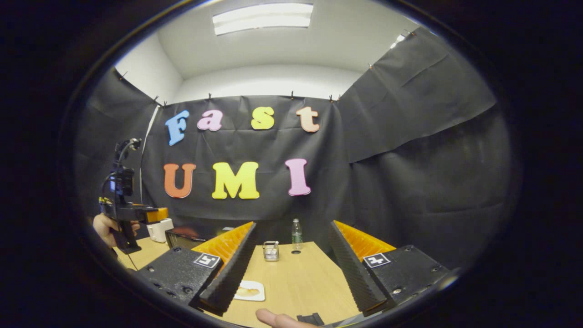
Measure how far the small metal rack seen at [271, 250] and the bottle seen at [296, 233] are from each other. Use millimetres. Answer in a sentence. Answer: In the real scene, the small metal rack seen at [271, 250] and the bottle seen at [296, 233] are separated by 201 millimetres, point to point.
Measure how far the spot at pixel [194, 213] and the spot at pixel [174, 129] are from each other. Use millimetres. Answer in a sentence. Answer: In the real scene, the spot at pixel [194, 213] and the spot at pixel [174, 129] are separated by 903 millimetres, point to point.
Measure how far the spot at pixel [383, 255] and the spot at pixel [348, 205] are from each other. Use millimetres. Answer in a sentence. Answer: In the real scene, the spot at pixel [383, 255] and the spot at pixel [348, 205] are separated by 1067 millimetres, point to point.
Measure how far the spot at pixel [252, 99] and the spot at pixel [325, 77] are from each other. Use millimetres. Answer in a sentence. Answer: In the real scene, the spot at pixel [252, 99] and the spot at pixel [325, 77] are separated by 1292 millimetres, point to point.
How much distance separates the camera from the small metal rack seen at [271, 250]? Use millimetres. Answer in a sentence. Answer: The estimated depth of the small metal rack seen at [271, 250] from the camera is 644 millimetres.
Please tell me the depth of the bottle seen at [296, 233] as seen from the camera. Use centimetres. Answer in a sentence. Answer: In this image, the depth of the bottle seen at [296, 233] is roughly 78.3 centimetres.
